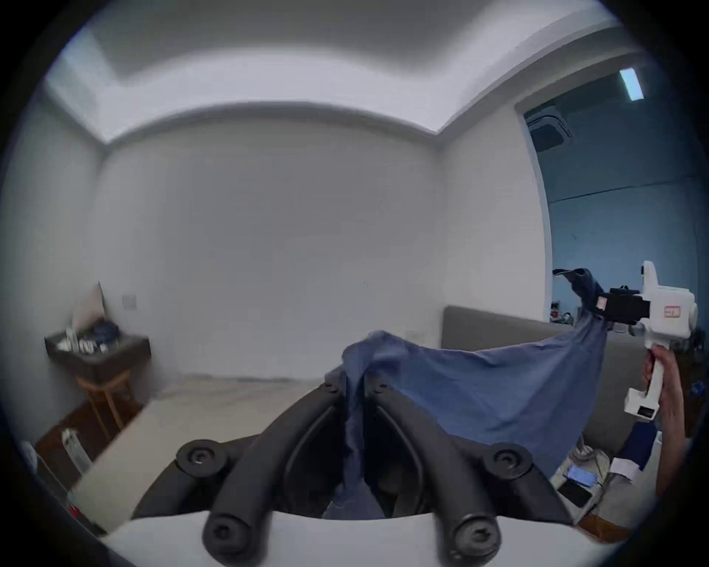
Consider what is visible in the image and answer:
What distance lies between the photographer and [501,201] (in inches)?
40.86

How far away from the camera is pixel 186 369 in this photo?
3.627ft

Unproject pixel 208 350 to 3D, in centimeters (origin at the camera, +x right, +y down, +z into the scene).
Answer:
(-99.2, 45.1, 115.6)

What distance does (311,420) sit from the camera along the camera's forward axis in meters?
0.07

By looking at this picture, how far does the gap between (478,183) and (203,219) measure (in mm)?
1910

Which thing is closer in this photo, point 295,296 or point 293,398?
point 293,398

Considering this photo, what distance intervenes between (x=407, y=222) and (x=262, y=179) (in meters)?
1.08

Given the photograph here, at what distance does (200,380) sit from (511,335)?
193.3 centimetres

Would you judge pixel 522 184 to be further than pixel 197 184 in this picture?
No

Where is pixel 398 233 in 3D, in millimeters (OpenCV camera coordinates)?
(318, -367, 1466)

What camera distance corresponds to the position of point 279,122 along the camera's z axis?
121.5cm

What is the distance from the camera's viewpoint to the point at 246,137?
3.818 feet

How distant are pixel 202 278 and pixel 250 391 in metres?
0.78

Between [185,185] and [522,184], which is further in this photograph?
[185,185]

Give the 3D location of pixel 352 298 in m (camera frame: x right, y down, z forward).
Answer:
(-0.016, 0.096, 1.393)

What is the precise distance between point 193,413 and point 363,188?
1741 millimetres

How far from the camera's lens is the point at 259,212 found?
1228 mm

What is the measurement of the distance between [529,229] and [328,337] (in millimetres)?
1398

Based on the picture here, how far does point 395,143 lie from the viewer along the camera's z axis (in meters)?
1.44

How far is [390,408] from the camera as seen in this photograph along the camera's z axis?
0.247 feet

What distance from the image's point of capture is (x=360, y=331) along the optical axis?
1.41m
